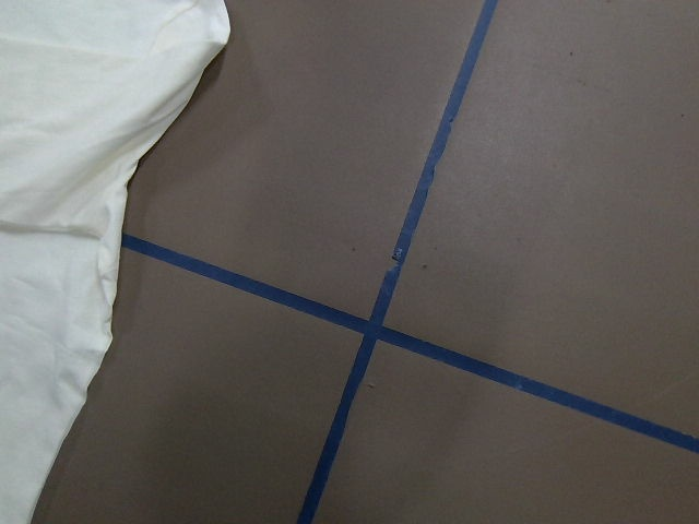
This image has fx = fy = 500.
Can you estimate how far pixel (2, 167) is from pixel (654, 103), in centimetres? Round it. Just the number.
51
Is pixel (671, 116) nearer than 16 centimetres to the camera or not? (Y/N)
N.
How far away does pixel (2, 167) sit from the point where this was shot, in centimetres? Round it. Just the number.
38
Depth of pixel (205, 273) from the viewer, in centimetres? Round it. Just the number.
37
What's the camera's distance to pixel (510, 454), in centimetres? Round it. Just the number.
35
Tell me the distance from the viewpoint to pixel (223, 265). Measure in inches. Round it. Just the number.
15
